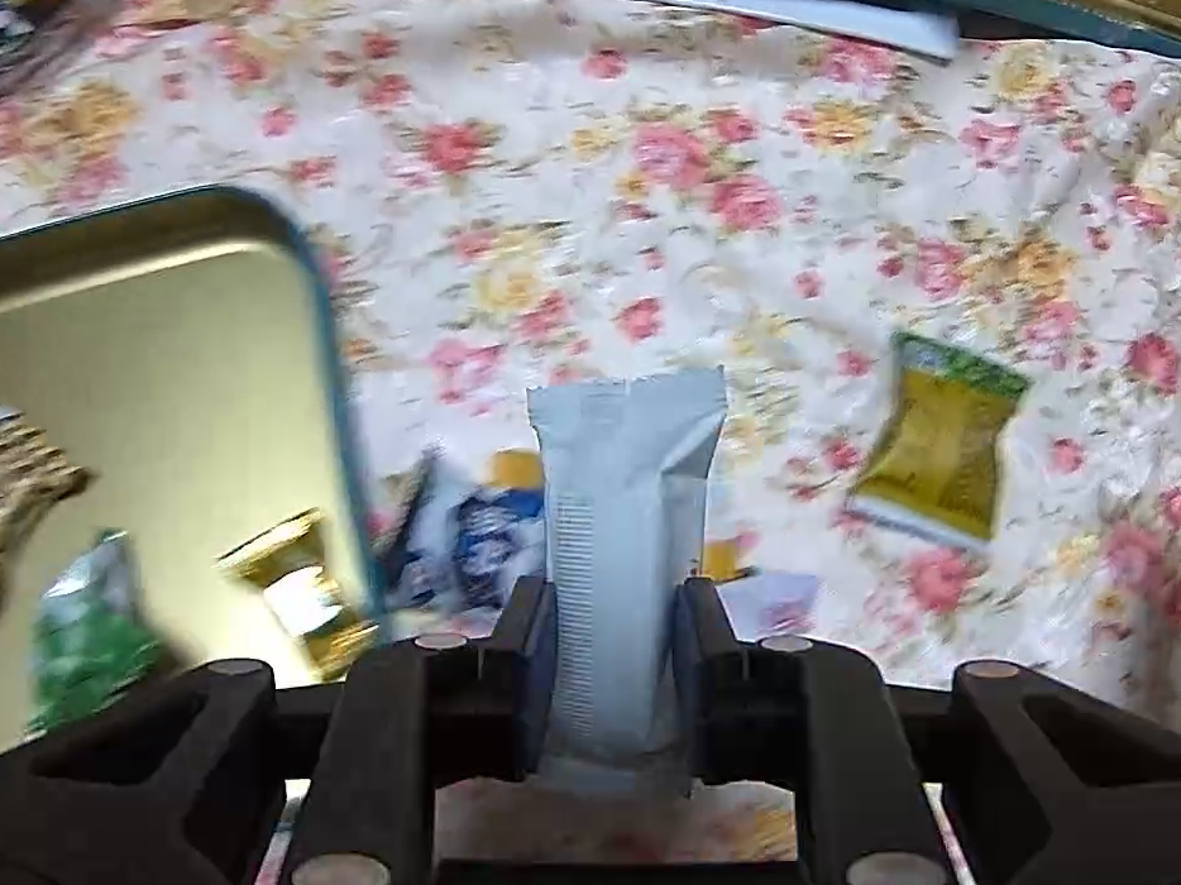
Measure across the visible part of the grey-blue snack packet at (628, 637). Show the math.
Real span ≈ 6.9 cm
Endpoints: (627, 381), (629, 794)
Apparent span = √((629 − 627)² + (794 − 381)²) = 413 px
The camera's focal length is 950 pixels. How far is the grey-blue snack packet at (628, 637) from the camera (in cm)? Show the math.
Distance from the camera = focal length × real span / apparent span = 950 × 6.9 / 413 = 15.9 cm
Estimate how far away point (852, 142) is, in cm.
35.6
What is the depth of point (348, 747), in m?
0.078
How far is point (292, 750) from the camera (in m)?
0.091
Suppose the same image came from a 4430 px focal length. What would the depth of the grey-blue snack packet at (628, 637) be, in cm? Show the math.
Distance from the camera = focal length × real span / apparent span = 4430 × 6.9 / 413 = 74.0 cm
